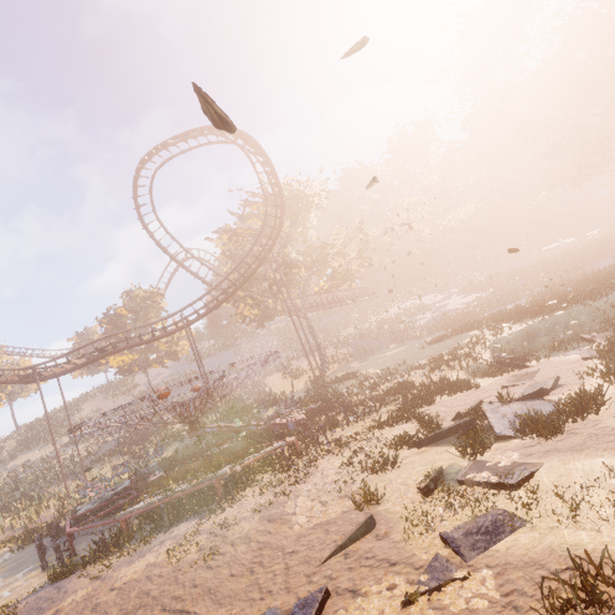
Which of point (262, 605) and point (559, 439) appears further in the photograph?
point (559, 439)

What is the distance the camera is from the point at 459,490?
8.01 m

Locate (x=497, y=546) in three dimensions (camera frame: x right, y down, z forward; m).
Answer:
(2.68, 3.37, 5.91)

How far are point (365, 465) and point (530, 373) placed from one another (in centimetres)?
741

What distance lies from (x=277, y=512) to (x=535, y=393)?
7.77 meters

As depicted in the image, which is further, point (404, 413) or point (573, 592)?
point (404, 413)

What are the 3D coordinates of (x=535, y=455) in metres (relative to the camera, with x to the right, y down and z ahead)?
(4.49, 2.92, 8.24)

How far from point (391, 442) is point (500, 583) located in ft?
21.5

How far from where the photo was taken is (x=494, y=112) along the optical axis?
2211 inches

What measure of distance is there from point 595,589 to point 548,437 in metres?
5.27

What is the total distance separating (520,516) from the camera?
6.41m

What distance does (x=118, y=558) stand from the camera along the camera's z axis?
10841mm

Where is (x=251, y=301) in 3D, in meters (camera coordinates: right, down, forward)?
(-5.71, -0.62, 39.29)

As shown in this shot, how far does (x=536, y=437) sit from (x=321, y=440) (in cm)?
811

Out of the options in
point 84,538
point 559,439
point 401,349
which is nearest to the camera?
point 559,439

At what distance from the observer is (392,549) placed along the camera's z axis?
6.84 metres

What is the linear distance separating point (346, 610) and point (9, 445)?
68.2m

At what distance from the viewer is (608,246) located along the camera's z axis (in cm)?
4423

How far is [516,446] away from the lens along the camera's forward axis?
8.98 m

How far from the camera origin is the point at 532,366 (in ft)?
51.0

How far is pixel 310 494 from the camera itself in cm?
1028

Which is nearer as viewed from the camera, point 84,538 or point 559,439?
point 559,439

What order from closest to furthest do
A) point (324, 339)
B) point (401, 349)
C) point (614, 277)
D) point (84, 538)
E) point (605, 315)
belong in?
point (84, 538) → point (605, 315) → point (614, 277) → point (401, 349) → point (324, 339)
